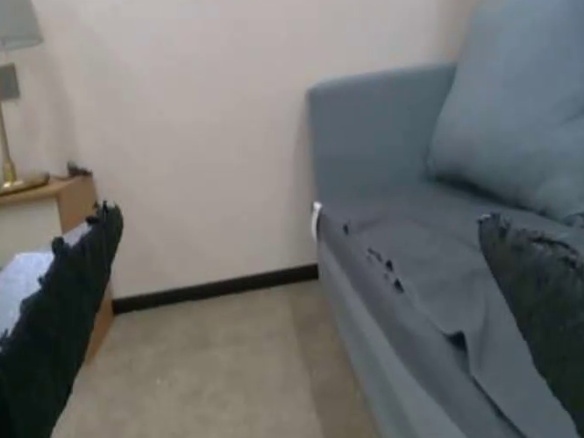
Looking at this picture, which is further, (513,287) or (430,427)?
(430,427)

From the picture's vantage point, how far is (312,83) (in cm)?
162.6

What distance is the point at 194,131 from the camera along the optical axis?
1.60 meters

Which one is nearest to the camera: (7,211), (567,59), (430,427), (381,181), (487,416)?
(487,416)

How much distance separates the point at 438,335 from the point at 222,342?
36.10 inches

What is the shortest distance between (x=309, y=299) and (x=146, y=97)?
83.1 centimetres

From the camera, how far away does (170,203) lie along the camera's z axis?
1.62m

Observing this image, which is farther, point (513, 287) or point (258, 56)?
point (258, 56)

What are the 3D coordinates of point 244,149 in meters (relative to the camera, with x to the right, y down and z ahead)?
(-0.186, -0.201, 1.631)

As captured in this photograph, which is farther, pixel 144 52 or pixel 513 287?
pixel 144 52

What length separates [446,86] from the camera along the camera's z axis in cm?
149.2

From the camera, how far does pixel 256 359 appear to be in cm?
126.4

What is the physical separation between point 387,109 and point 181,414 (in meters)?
0.99

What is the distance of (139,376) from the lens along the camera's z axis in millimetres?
1249

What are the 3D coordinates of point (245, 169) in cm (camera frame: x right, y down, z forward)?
(-18.4, -14.3, 164.1)

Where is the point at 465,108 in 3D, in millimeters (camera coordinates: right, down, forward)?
(502, -243, 1279)

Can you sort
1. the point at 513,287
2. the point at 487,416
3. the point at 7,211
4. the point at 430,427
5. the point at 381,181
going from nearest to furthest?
1. the point at 513,287
2. the point at 487,416
3. the point at 430,427
4. the point at 7,211
5. the point at 381,181

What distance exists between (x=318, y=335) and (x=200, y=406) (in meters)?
0.42

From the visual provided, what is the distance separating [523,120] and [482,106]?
16.8cm

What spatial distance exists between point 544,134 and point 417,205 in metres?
0.31

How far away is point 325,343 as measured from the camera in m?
1.30

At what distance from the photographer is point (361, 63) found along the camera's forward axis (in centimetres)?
163.5

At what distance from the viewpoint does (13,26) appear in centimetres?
122.0
